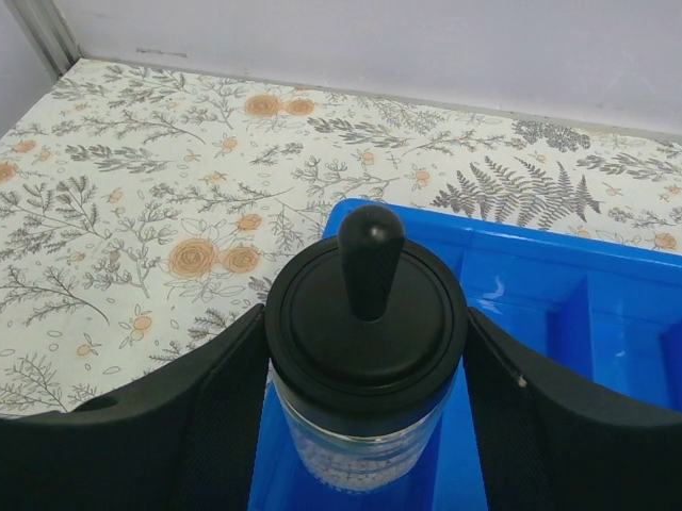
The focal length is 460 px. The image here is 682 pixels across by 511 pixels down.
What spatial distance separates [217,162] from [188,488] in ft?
1.335

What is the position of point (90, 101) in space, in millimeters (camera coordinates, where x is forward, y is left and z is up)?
(515, 270, 166)

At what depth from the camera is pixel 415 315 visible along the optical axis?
5.14 inches

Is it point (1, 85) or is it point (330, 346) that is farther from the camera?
point (1, 85)

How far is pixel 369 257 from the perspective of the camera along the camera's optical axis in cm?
10.5

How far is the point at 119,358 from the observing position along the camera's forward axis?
0.339 meters

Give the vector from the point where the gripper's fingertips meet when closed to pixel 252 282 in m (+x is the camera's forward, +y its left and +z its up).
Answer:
(0.224, 0.080, -0.001)

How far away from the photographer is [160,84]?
53.0 centimetres

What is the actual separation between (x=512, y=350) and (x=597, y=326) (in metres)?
0.275

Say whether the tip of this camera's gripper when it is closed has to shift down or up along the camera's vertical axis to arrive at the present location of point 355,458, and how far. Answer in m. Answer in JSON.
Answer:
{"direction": "down", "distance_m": 0.045}

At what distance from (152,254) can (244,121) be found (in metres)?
0.178

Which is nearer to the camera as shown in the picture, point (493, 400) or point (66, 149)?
point (493, 400)

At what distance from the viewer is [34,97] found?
1.799ft

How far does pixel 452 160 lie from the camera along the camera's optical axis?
448mm

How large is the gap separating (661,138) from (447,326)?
47.5 cm

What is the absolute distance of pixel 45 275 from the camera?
0.383 metres

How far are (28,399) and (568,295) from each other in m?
0.380

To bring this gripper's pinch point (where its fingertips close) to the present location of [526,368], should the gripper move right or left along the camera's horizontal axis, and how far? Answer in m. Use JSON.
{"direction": "right", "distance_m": 0.029}

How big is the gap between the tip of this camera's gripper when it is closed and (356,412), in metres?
0.037

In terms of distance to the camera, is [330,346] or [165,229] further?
[165,229]

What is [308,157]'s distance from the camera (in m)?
0.456

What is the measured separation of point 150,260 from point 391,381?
318mm

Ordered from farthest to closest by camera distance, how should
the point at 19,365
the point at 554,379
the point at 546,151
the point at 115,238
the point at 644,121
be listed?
the point at 644,121, the point at 546,151, the point at 115,238, the point at 19,365, the point at 554,379

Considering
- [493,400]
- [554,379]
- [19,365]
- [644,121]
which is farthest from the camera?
[644,121]

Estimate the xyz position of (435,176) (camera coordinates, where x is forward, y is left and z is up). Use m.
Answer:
(0.436, -0.091, 0.076)

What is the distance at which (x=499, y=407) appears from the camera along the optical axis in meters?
0.103

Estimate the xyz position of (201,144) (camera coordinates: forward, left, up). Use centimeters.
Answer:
(47.0, 13.8, 11.1)
